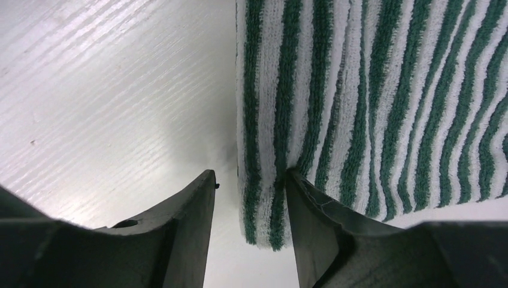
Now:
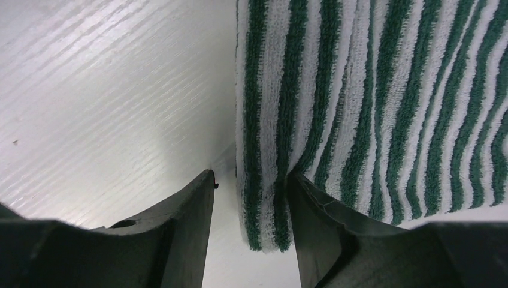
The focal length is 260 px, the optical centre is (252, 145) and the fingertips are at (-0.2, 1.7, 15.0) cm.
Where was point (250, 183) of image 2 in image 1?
[250, 182]
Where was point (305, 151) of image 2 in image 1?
[303, 152]
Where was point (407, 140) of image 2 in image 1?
[398, 140]
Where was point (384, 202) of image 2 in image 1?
[380, 199]
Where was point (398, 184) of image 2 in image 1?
[390, 181]
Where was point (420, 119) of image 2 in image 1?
[410, 121]
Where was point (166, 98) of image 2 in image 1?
[172, 101]
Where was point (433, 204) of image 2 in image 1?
[422, 199]
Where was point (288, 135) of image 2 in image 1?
[284, 138]
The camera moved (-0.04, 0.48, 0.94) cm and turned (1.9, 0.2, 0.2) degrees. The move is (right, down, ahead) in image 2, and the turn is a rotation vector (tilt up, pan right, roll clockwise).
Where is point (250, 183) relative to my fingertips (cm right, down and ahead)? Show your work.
Same point in image 1: (250, 182)
Lens distortion: small
Corrected for the turn = (250, 182) rotated by (-1.9, -0.2, -0.2) degrees = (249, 191)
Disparity in y = 191 - 183 = 8 px, too small to triangulate
Depth ≈ 13.7 cm
Right of the camera = (x - centre x) * depth / focal length = (250 - 252) * 13.7 / 260 = -0.1 cm
Down from the camera = (y - centre y) * depth / focal length = (183 - 145) * 13.7 / 260 = 2.0 cm
Offset = (right, down, depth) - fingertips = (-0.1, 2.0, 13.7) - (-0.2, 1.7, 15.0) = (0.1, 0.3, -1.3) cm
Is that point where the fingertips would close? yes
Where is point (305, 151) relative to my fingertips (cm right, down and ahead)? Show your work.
Same point in image 1: (303, 152)
Lens distortion: small
Corrected for the turn = (303, 152) rotated by (-1.9, -0.2, -0.2) degrees = (302, 160)
Disparity in y = 160 - 151 = 9 px, too small to triangulate
Depth ≈ 13.4 cm
Right of the camera = (x - centre x) * depth / focal length = (305 - 252) * 13.4 / 260 = 2.7 cm
Down from the camera = (y - centre y) * depth / focal length = (151 - 145) * 13.4 / 260 = 0.3 cm
Offset = (right, down, depth) - fingertips = (2.7, 0.3, 13.4) - (-0.2, 1.7, 15.0) = (2.9, -1.4, -1.6) cm
Is that point where the fingertips would close? no
